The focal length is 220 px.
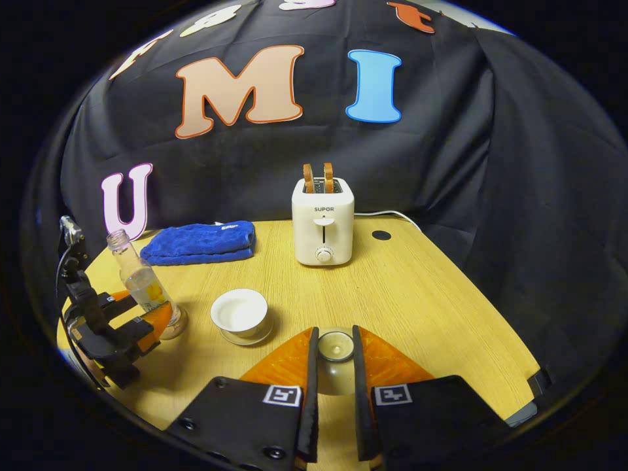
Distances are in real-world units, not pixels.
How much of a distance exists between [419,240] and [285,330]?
460 mm

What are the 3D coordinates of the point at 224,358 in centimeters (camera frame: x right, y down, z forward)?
(-14.4, 20.8, 24.5)

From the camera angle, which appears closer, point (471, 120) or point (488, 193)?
point (471, 120)

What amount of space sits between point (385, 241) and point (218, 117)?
63.9 cm

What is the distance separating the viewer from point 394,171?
0.58m

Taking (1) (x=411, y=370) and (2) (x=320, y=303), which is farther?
(2) (x=320, y=303)

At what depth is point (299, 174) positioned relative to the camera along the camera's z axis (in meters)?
0.61

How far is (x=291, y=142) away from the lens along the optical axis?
0.55m

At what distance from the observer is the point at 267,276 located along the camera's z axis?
0.44 metres

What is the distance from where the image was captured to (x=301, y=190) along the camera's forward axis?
1.490 ft

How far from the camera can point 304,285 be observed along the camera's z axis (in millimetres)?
407

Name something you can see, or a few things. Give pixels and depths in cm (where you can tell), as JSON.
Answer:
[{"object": "teacup lid", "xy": [335, 347], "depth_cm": 12.5}, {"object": "cream toaster", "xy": [323, 222], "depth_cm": 38.6}, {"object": "wooden table", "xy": [428, 307], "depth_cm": 32.5}, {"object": "folded blue towel", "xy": [200, 242], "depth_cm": 51.4}, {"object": "bottle", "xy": [143, 284]}]

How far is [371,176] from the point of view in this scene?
0.60 meters

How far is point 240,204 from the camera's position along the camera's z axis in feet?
2.16

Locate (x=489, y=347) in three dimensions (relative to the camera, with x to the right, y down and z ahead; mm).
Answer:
(293, 218, 211)

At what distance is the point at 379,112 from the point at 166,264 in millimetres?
767

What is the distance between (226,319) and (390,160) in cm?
61.4

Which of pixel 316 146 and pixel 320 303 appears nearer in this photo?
pixel 320 303
